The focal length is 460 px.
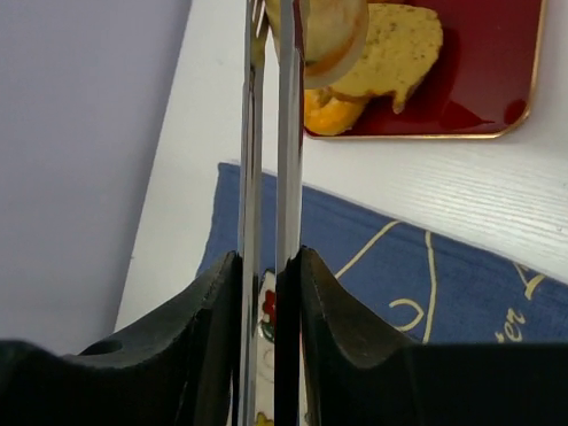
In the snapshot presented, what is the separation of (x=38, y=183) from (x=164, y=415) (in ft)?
2.347

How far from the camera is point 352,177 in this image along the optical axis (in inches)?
17.51

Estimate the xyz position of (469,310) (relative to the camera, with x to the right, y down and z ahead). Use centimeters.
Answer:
(14.2, 7.5, 34.8)

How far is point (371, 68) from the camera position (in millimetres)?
382

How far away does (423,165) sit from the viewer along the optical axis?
390 millimetres

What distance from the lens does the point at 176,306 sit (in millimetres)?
96

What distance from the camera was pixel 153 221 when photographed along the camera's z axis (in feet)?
2.406

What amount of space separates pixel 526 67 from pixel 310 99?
196 millimetres

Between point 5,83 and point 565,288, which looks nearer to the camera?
point 565,288

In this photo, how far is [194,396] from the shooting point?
0.269 ft

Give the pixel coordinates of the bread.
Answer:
[324, 0]

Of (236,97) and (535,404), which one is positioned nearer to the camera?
(535,404)

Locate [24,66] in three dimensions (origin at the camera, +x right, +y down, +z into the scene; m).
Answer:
(-0.361, -0.205, 0.621)

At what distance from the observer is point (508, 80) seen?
1.114ft

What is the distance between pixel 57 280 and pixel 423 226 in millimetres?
619

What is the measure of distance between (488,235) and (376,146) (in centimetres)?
13.3

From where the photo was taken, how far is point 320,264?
0.411ft

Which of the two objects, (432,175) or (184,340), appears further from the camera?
(432,175)
